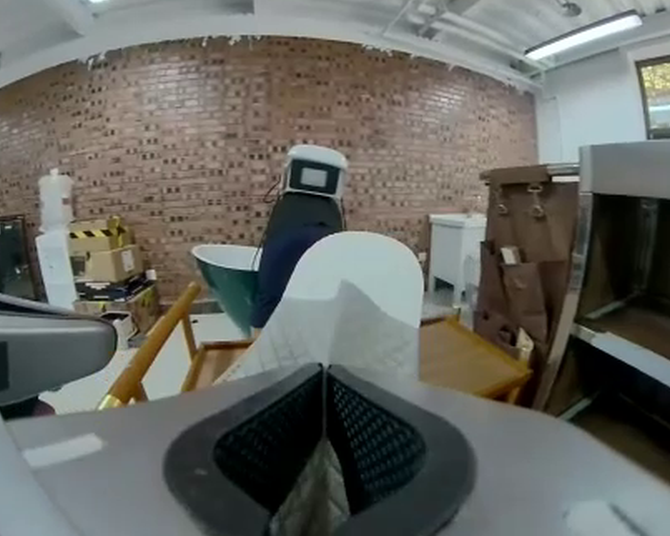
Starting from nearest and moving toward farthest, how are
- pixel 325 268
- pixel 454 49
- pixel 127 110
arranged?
1. pixel 325 268
2. pixel 127 110
3. pixel 454 49

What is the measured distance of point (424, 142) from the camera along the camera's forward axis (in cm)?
220.6

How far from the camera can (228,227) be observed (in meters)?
1.98

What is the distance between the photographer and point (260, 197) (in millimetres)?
1978

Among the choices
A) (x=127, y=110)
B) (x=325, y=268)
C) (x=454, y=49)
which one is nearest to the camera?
(x=325, y=268)

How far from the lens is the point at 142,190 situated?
5.576 ft

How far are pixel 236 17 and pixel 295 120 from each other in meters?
1.13

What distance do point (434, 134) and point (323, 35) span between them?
1421 millimetres

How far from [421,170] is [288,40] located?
172.8cm

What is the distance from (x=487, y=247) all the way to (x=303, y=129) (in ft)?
6.11

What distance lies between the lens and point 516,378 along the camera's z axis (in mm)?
402

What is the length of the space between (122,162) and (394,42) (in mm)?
2710

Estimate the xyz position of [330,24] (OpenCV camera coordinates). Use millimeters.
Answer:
(-32, -2185, 1659)

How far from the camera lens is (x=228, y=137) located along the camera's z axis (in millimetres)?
1776

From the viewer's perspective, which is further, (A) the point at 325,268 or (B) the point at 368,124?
(B) the point at 368,124

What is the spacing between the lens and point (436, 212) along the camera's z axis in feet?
7.98

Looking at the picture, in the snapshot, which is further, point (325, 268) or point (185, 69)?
point (185, 69)

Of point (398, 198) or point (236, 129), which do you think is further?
point (398, 198)

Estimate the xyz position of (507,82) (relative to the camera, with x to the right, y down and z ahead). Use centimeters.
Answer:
(216.4, -222.0, 224.2)

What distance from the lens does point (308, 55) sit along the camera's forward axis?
5.670 ft

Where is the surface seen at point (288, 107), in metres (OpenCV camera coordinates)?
(-0.388, -1.338, 1.826)

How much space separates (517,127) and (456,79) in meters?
1.08

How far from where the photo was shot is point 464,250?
2075mm
